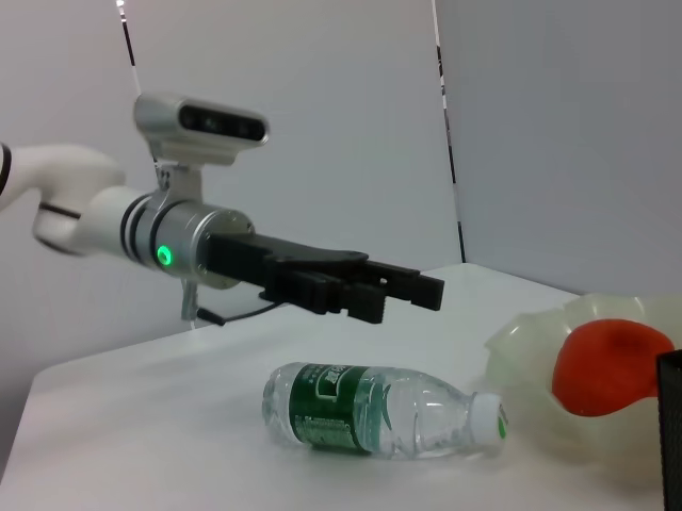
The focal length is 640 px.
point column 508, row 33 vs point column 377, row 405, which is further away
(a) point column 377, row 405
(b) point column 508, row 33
b
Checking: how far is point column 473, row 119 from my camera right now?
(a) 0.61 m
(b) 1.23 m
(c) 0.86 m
c
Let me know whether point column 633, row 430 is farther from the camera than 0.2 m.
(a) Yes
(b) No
a
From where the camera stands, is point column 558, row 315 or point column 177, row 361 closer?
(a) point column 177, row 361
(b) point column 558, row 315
b
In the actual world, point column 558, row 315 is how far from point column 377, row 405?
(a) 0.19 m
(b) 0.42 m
a
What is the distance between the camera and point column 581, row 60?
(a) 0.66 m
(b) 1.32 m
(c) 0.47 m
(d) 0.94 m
a
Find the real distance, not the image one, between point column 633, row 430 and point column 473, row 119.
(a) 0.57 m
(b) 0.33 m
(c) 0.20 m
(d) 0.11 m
a
